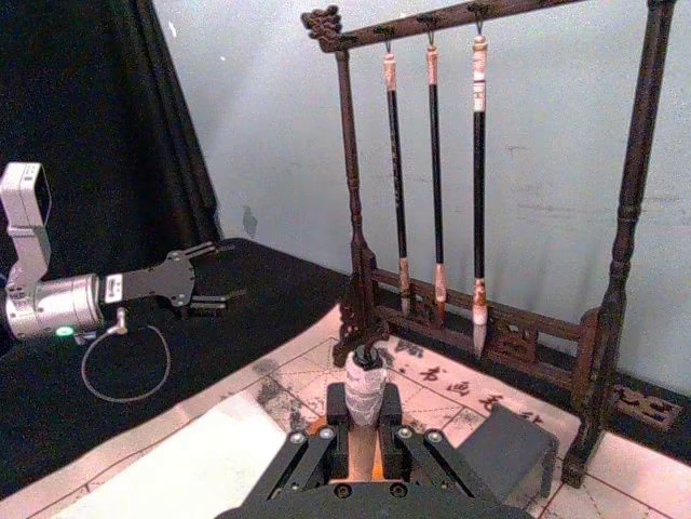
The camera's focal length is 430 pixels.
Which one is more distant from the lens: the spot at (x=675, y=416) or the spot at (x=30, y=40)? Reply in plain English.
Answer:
I think the spot at (x=30, y=40).
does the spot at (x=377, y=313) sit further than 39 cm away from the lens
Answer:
yes
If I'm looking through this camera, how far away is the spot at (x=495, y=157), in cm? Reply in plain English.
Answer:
45.5 cm, roughly.
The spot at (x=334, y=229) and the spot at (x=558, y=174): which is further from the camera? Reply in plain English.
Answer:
The spot at (x=334, y=229) is the farther one.
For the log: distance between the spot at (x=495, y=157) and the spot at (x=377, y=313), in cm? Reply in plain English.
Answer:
I get 21.5 cm.
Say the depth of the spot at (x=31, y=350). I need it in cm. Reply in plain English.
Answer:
The spot at (x=31, y=350) sits about 64.7 cm away.
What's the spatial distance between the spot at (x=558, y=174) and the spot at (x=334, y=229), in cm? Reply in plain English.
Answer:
About 38.5 cm, straight-line.
